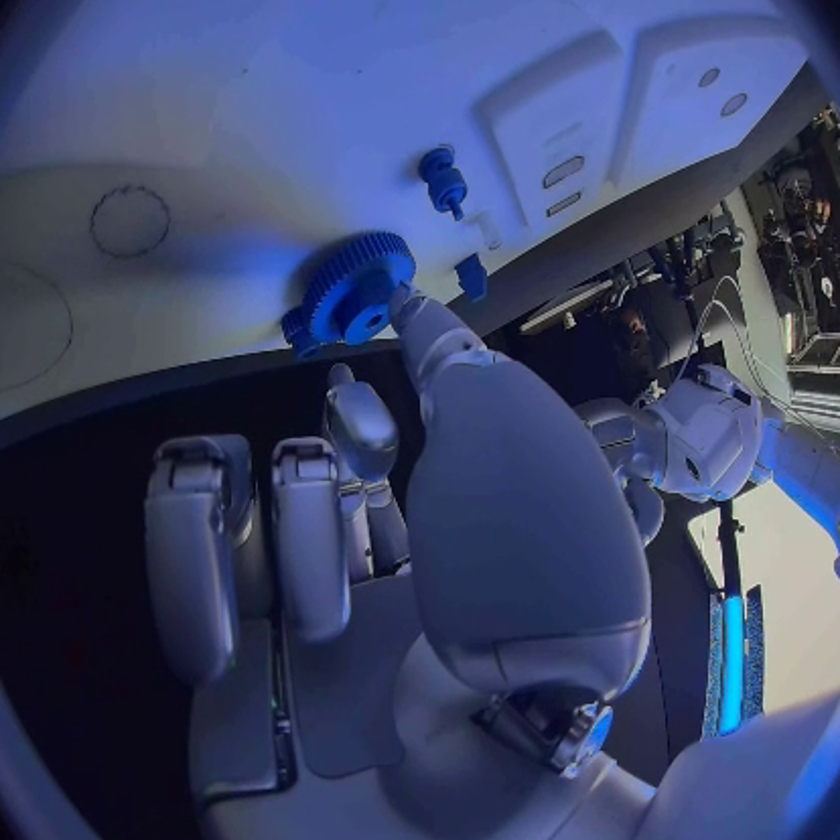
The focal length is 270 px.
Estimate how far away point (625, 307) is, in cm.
140.3
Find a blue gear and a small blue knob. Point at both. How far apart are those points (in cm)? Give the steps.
Blue gear: pixel (347, 297), depth: about 12.4 cm
Small blue knob: pixel (447, 189), depth: about 8.7 cm
Offset in the image plane: about 4.9 cm
Depth offset = 12.4 - 8.7 = 3.7 cm
Straight-line distance = sqrt(offset in the image plane^2 + depth offset^2) = sqrt(4.9^2 + 3.7^2) = 6.1 cm
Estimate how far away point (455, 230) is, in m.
0.144
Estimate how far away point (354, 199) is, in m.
0.091
